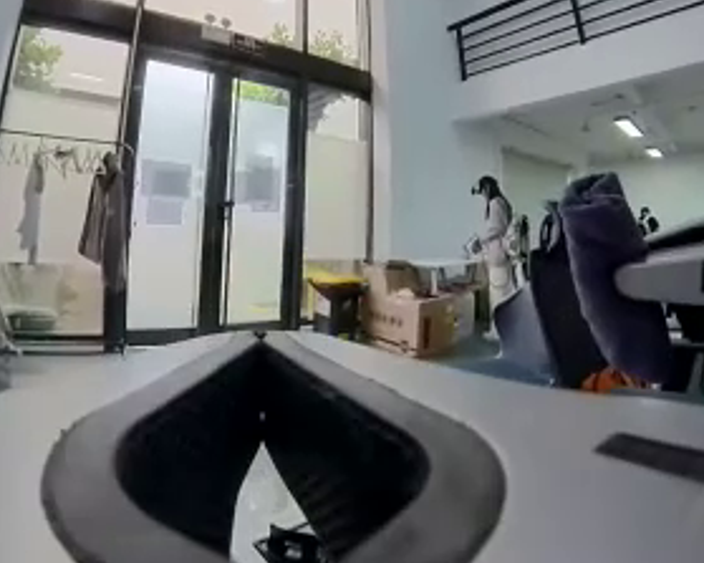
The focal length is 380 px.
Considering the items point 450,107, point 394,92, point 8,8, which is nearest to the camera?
point 8,8

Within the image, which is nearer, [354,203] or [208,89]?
[208,89]

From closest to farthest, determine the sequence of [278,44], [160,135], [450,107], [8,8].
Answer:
[8,8] → [160,135] → [278,44] → [450,107]

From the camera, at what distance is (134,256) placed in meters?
2.551

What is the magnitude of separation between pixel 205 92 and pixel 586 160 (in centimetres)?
683.2

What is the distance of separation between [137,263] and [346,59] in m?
2.898

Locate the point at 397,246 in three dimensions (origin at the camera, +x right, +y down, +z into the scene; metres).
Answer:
(0.452, -0.338, 3.896)

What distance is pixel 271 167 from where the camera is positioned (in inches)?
125.46

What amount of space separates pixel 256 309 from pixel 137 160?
1608 millimetres

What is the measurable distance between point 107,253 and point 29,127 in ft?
3.789

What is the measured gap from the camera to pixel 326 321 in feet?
11.544

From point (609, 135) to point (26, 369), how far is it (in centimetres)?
742.2

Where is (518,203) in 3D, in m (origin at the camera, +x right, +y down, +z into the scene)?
(2.442, -1.016, 5.519)

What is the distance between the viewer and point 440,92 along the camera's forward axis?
411.8 centimetres

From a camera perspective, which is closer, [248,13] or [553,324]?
[553,324]

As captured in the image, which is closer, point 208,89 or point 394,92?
point 208,89

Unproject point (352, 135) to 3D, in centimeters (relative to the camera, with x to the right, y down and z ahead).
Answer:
(3.8, -146.2, 372.5)

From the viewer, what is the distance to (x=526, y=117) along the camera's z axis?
16.048 ft

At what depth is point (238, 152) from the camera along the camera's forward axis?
2948 mm

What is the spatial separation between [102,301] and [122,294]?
162mm

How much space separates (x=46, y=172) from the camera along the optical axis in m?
1.926

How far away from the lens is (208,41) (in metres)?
2.515

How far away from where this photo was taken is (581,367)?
114.4 centimetres
